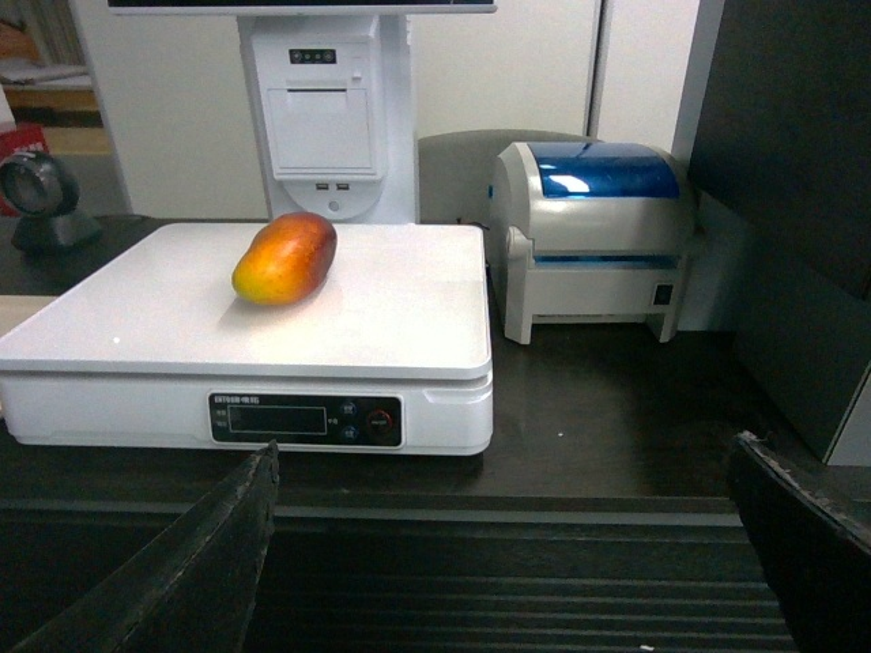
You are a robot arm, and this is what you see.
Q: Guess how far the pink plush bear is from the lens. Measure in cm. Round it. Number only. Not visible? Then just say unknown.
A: unknown
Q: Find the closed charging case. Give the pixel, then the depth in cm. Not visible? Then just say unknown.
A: unknown
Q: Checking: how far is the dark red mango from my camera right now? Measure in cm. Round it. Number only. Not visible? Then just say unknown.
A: 41
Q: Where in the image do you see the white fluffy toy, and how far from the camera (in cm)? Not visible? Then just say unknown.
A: unknown
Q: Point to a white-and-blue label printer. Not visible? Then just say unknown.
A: 592,230
